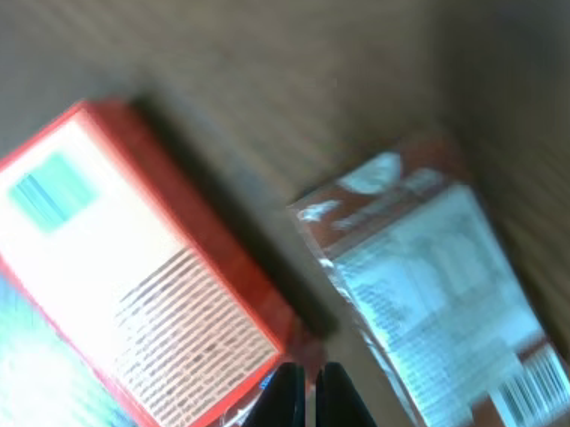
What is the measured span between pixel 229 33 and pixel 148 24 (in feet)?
0.120

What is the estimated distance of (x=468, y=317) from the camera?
21.3 centimetres

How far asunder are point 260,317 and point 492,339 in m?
0.106

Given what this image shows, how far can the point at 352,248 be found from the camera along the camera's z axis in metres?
0.207

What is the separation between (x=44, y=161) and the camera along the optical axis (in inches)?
7.11

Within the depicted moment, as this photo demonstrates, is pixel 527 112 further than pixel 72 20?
Yes

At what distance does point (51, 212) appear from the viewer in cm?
18.2

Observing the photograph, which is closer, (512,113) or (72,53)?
(72,53)

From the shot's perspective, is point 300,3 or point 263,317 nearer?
point 263,317

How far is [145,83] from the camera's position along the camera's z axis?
0.739 feet

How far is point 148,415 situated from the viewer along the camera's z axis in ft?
0.615

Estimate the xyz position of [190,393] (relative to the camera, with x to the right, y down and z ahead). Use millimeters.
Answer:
(-36, 69, 188)

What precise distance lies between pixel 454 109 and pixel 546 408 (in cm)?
14.9

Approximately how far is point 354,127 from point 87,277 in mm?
135

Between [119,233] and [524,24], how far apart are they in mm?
218

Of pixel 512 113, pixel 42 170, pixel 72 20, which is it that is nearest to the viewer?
pixel 42 170

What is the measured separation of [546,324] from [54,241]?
234 mm

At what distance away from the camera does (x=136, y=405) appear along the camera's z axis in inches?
7.36

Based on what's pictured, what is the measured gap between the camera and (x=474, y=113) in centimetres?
24.0

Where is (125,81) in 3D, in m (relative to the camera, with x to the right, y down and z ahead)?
(-0.072, -0.060, 0.224)

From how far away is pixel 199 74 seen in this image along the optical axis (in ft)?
0.746

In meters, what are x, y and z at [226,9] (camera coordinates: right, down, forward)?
(-0.027, -0.095, 0.228)

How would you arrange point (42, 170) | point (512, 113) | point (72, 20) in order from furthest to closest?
1. point (512, 113)
2. point (72, 20)
3. point (42, 170)
